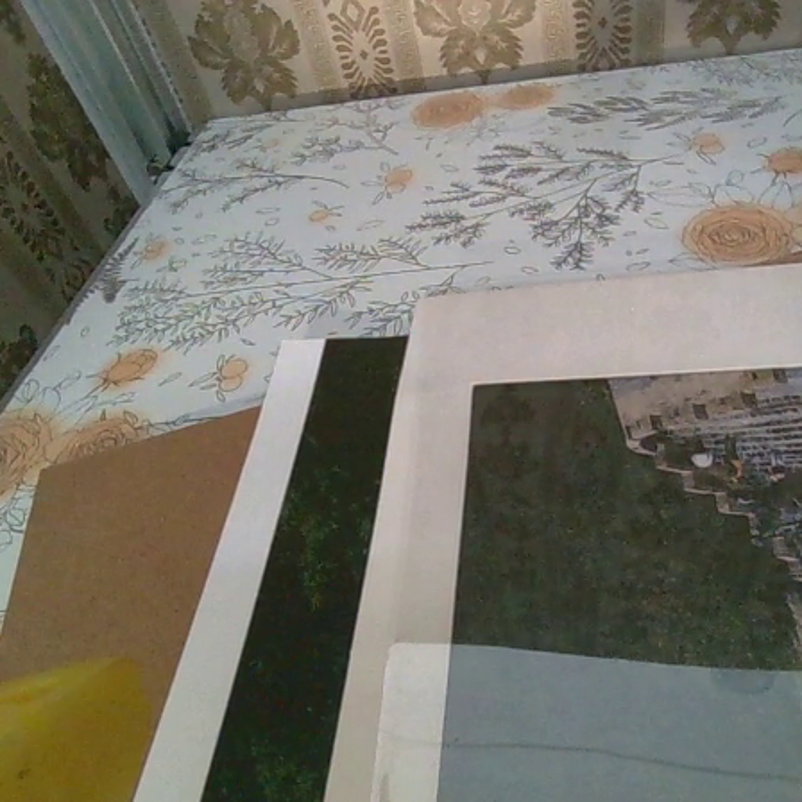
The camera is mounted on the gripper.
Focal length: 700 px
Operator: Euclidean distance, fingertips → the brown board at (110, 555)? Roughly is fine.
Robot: 16 cm.
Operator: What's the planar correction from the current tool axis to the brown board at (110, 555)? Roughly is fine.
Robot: Left 11 cm, then down 5 cm.
